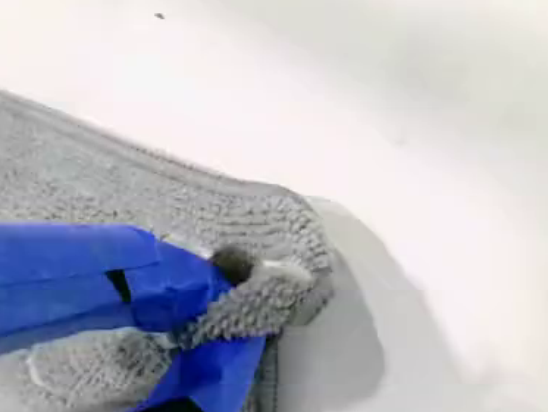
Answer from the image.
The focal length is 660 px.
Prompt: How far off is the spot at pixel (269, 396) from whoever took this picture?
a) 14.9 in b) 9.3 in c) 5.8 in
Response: c)

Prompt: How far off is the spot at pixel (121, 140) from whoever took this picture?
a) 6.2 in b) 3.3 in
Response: a)

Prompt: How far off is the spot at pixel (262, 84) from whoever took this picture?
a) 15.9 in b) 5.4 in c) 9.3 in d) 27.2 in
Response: b)

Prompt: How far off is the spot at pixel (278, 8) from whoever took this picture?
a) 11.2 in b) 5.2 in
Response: b)

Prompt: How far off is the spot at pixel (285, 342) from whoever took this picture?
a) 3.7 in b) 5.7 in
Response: b)

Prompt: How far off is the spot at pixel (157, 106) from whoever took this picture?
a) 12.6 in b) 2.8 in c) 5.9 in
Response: c)

